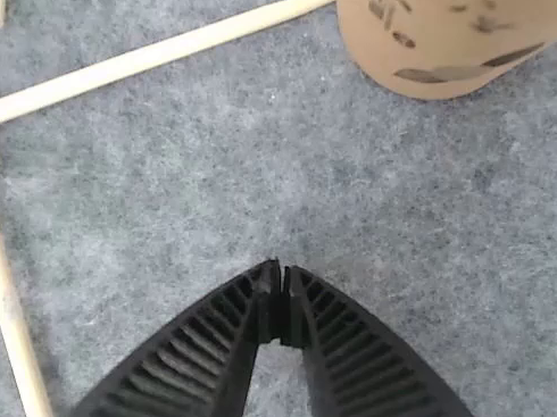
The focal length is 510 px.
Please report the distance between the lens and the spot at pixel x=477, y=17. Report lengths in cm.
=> The camera is 7.7 centimetres from the spot at pixel x=477, y=17.
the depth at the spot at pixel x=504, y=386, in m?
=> The depth is 0.133 metres.
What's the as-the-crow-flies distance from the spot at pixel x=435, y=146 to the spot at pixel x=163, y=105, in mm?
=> Straight line: 77 millimetres.
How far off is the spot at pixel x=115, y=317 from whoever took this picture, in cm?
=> It's roughly 14.2 centimetres from the lens.
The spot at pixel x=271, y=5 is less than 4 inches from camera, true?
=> No.
